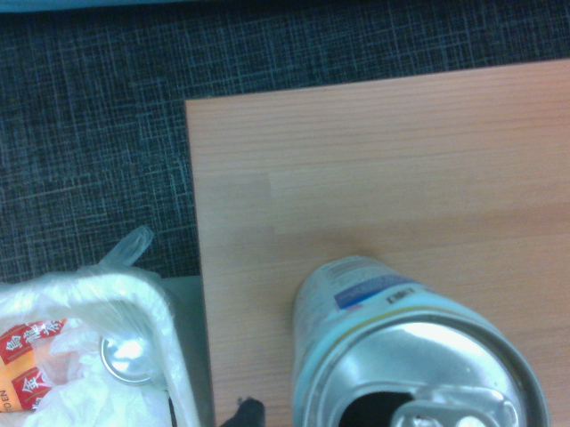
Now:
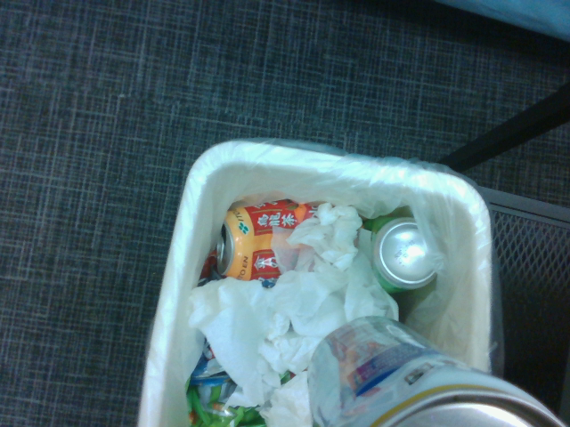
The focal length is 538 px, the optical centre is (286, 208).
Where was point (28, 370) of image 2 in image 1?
out of view
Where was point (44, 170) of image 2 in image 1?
out of view
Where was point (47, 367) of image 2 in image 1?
out of view
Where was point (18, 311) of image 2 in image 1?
out of view
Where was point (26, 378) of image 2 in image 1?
out of view
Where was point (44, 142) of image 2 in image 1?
out of view
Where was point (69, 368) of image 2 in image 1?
out of view
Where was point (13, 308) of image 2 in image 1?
out of view
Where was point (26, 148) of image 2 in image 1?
out of view
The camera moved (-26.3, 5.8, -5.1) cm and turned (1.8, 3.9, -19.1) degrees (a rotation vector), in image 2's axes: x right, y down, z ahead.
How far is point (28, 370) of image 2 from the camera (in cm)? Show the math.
In image 1: out of view, so can't triangulate
Estimated depth ≈ 71.4 cm
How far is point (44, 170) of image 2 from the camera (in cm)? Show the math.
In image 1: out of view, so can't triangulate
Estimated depth ≈ 73.8 cm
